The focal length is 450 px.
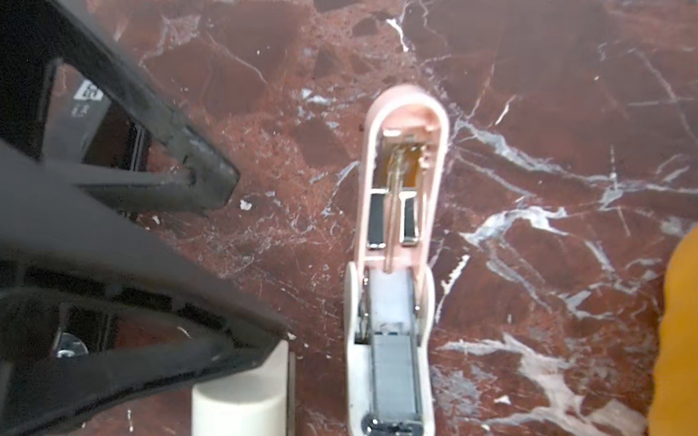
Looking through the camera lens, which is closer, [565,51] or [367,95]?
[367,95]

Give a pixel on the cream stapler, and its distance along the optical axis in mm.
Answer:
(239, 422), 89 mm

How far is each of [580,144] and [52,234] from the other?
233 millimetres

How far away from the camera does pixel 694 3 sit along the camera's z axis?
0.984 feet

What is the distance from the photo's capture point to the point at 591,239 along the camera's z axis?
21.3cm

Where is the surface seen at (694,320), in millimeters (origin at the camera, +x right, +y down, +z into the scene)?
(96, 30, 160)

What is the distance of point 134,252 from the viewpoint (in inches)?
2.70

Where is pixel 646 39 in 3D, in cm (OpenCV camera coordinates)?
(13.6, -7.7, 28.3)

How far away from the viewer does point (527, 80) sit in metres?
0.263

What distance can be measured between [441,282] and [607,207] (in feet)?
0.249

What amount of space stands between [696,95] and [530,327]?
0.141 metres

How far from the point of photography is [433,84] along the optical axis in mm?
259

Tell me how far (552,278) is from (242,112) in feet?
0.514

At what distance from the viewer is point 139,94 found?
0.118 meters

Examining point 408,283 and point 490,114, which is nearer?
point 408,283

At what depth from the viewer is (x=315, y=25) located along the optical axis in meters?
0.283

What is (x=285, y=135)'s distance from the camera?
0.768ft

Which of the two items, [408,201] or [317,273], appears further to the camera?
[317,273]
